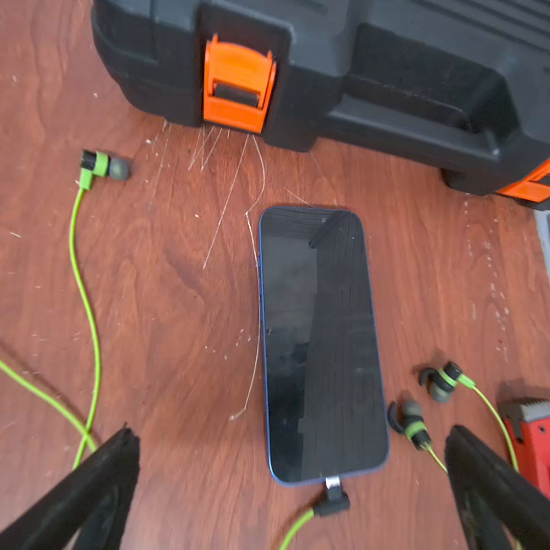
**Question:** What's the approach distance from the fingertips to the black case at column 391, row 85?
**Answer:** Around 6.4 in forward.

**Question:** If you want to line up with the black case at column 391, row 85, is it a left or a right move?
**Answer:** Right, judging by the image.

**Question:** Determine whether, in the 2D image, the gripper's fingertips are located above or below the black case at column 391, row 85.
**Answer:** In the 2D image, the gripper's fingertips are below the black case at column 391, row 85.

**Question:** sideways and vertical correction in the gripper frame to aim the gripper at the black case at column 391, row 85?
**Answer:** Go 2.4 in right and 3.9 in up.

